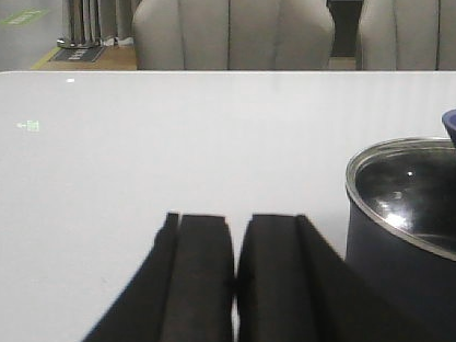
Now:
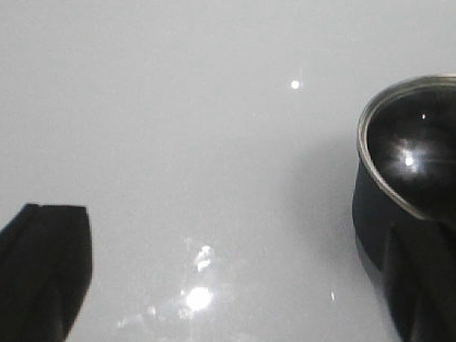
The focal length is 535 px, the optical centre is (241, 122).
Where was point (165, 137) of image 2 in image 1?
[151, 213]
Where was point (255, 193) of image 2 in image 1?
hidden
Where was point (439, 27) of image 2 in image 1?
[418, 128]
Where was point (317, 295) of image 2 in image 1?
out of view
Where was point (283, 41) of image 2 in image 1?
[270, 136]
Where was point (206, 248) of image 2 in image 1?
hidden
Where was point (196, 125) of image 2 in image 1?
[183, 203]
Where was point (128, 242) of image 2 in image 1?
[105, 307]
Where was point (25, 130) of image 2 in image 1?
[5, 208]
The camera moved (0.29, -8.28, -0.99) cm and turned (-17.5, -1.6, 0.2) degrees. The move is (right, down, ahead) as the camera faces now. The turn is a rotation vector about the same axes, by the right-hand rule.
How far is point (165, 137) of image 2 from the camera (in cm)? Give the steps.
In image 1: (151, 213)
Lens distortion: small
Without the rotation = (151, 213) rotated by (17.5, 1.6, -0.2) degrees = (167, 49)
Parallax in y = 49 - 137 = -88 px
Pixels from centre = 49 - 122 = -73 px
Depth = (focal length * move down - pixels from centre * move ahead) / parallax = (535 * (-8.28) - (-73) * (-0.99)) / (-88) = (-4429.8 - 72.27) / (-88) = -4502.07 / (-88) = 51.2 cm
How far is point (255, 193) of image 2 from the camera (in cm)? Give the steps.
In image 1: hidden, so can't triangulate
Depth by eye: about 45.1 cm
